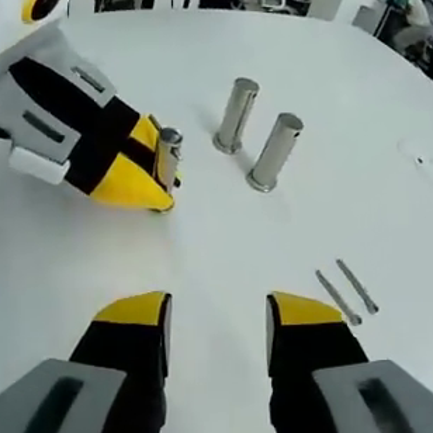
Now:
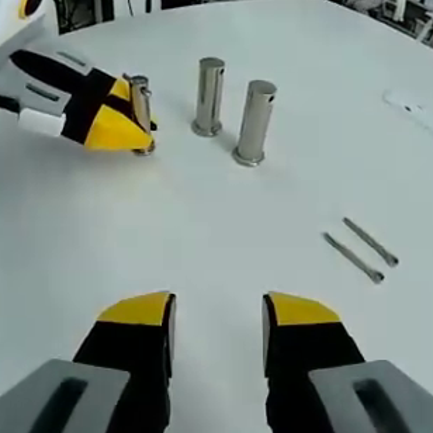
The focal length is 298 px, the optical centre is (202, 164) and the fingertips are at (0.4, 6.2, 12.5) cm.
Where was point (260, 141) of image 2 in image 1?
[276, 169]
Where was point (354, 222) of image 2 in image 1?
[346, 265]
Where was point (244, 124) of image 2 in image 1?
[265, 151]
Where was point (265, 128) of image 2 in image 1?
[284, 159]
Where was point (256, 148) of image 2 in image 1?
[271, 175]
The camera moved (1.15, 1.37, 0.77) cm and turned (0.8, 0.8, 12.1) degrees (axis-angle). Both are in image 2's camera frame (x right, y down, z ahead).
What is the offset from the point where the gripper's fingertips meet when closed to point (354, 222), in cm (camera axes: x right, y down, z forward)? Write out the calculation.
In image 1: (346, 265)
Lens distortion: too large to triangulate
Depth ≈ 19.3 cm
Right of the camera ≈ 11.0 cm
Down from the camera ≈ 4.3 cm
From the fingertips = (right, down, depth) − fingertips = (11.0, 4.3, 19.3) − (0.4, 6.2, 12.5) = (10.6, -1.9, 6.8) cm
Would the fingertips close on that exact spot? no
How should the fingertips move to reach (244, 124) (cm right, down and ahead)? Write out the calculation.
In image 1: (265, 151)
Lens distortion: small
Without the rotation = (265, 151) rotated by (-0.8, -0.8, -12.1) degrees = (257, 143)
Shift in y = 143 − 124 = 19 px
Pixels from centre = 143 − 164 = -21 px
Depth = (focal length × move down − pixels from centre × move ahead) ÷ shift = (298 × 1.37 − (-21) × 0.77) ÷ 19 = (408.26 − (-16.17)) ÷ 19 = 424.43 ÷ 19 = 22.3 cm
Right of the camera = (x − centre x) × depth ÷ focal length = (244 − 202) × 22.3 ÷ 298 = 3.1 cm
Down from the camera = (y − centre y) × depth ÷ focal length = (124 − 164) × 22.3 ÷ 298 = -3.0 cm
From the fingertips = (right, down, depth) − fingertips = (3.1, -3.0, 22.3) − (0.4, 6.2, 12.5) = (2.7, -9.2, 9.8) cm
Would the fingertips close on that exact spot? no
